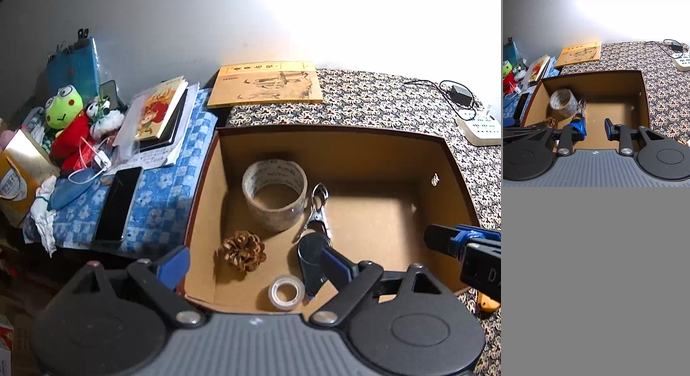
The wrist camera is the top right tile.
Estimate the true distance between the brown cardboard box near column 595, row 82 and the spot at column 511, row 68. 64.5 centimetres
Out of the metal clip near column 582, row 103 and the yellow book near column 581, row 53, which one is the farther away? the yellow book
Between the brown cardboard box near column 595, row 82 and the spot at column 546, row 133, which is at greater depth? the brown cardboard box near column 595, row 82
